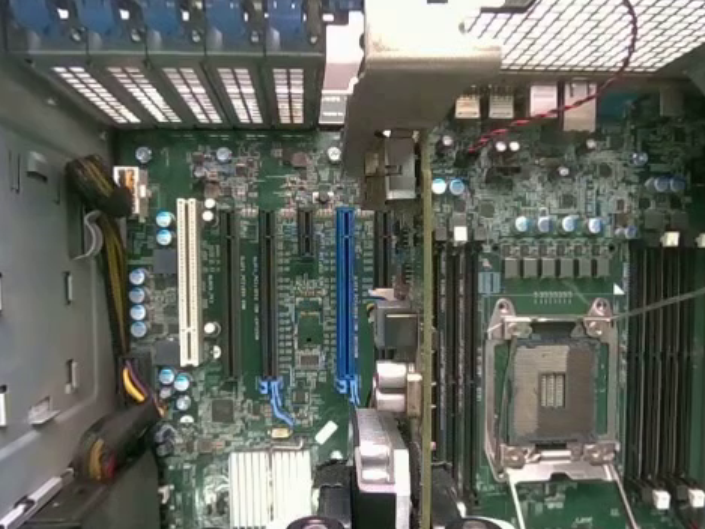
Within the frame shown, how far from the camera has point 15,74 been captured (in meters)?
0.21

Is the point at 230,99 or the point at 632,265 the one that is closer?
the point at 230,99

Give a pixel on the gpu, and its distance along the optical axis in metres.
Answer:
(423, 358), 0.127 metres

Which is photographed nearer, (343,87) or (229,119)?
(343,87)

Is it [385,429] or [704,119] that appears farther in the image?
[704,119]

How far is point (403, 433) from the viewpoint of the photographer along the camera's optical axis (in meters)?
0.14

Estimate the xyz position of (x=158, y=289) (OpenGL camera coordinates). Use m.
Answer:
(-0.102, -0.013, -0.312)

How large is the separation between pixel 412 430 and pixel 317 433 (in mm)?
193

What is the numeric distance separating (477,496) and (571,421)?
68 mm

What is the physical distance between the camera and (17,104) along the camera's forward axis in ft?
0.70

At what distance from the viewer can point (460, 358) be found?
0.32 meters

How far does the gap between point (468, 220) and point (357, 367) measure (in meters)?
0.10

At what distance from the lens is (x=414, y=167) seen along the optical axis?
12.6 centimetres

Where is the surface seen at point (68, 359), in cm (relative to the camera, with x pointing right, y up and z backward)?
(-12.4, -4.2, -25.3)

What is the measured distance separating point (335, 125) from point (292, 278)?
8.3cm

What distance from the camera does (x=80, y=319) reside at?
0.879 ft

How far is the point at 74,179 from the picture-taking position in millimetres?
245

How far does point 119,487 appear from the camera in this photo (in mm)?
239
